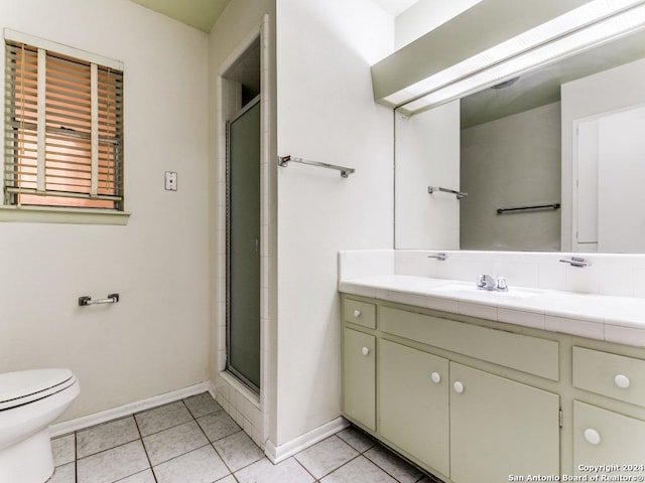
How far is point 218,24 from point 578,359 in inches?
102

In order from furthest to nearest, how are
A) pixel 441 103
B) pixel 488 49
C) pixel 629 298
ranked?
pixel 441 103
pixel 488 49
pixel 629 298

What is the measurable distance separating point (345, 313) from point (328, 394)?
17.7 inches

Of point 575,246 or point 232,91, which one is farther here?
point 232,91

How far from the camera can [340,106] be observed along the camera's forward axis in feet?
5.96

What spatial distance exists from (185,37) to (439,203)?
2033 mm

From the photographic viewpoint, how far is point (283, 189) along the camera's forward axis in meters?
1.58

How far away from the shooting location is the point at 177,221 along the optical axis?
2.16 m

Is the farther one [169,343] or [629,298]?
[169,343]

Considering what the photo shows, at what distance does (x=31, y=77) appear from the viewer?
5.57 ft

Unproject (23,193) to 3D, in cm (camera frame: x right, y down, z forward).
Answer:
(-155, -25, 167)

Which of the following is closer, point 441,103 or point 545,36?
point 545,36

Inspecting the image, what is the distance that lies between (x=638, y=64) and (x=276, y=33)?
1567mm

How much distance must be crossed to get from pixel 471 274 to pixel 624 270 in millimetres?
626

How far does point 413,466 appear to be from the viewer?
57.9 inches

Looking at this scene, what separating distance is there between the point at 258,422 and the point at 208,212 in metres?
1.39

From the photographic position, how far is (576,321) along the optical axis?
3.05ft

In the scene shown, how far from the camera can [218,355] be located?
2133mm

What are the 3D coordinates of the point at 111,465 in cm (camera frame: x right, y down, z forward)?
(-99, 105, 150)

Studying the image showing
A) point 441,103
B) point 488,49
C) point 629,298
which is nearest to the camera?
point 629,298

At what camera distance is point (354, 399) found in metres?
1.71

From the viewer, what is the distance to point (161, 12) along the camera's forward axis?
6.78ft

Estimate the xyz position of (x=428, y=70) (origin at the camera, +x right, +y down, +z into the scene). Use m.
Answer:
(0.57, -0.92, 1.73)
